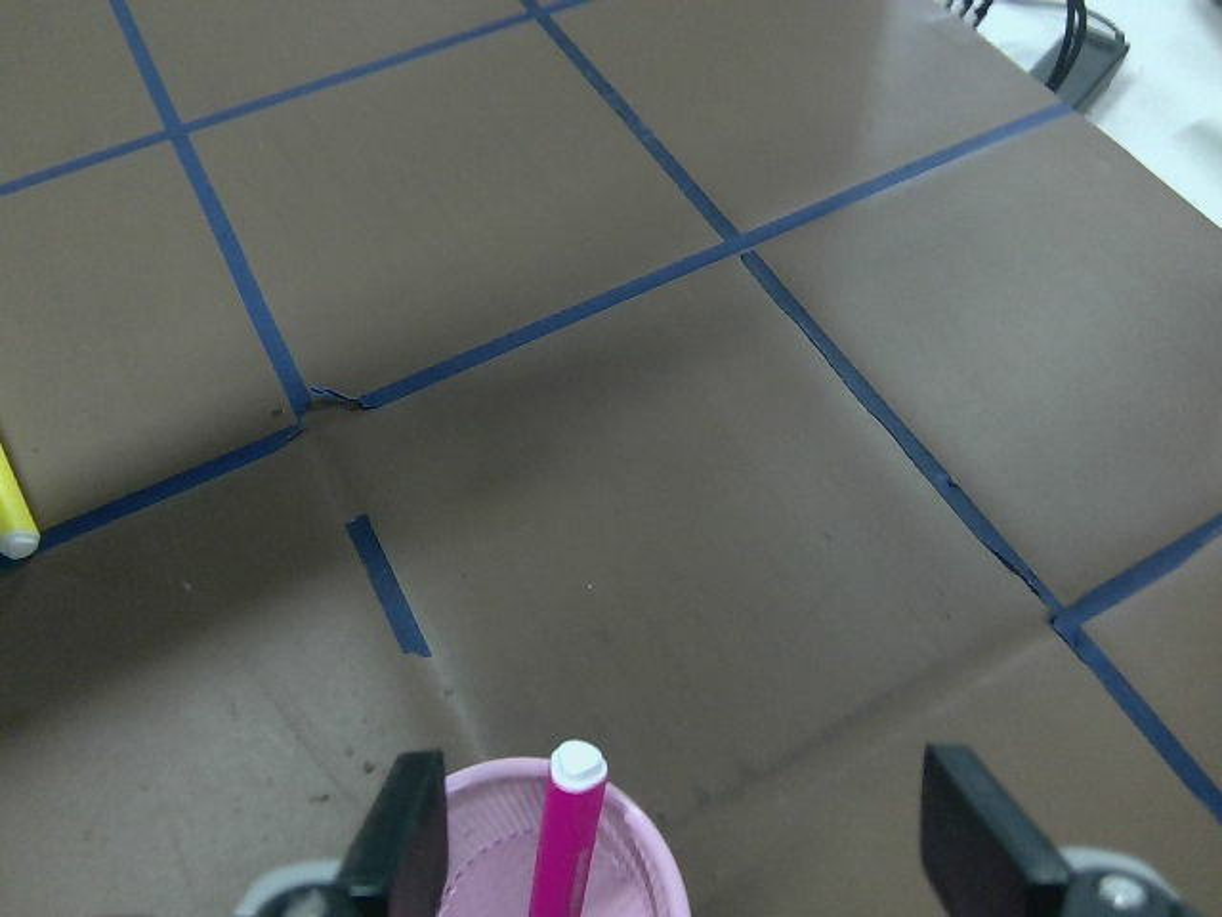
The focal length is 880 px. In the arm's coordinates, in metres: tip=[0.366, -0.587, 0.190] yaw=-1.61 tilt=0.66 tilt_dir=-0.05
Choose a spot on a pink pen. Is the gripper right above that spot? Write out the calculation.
Pink pen: pixel (579, 768)
Where the gripper would land: (662, 859)
Error right in the image ≈ -0.022 m
Error up in the image ≈ 0.019 m
Image right, in the arm's axes = (cos(yaw), sin(yaw)) = (cos(-1.61), sin(-1.61)) = (-0.039, -0.999)
Image up, in the arm's axes = (-sin(yaw), cos(yaw)) = (0.999, -0.039)
Move = error right · image right + error up · image up = -0.022 · (-0.039, -0.999) + 0.019 · (0.999, -0.039) = (0.020, 0.021) m
New position = tip + move = (0.366, -0.587) + (0.020, 0.021) = (0.386, -0.566) m
Length of the move = √(0.020² + 0.021²) = 0.029 m
Lined up (within 0.02 m)? 0.029 ≥ 0.02, so no
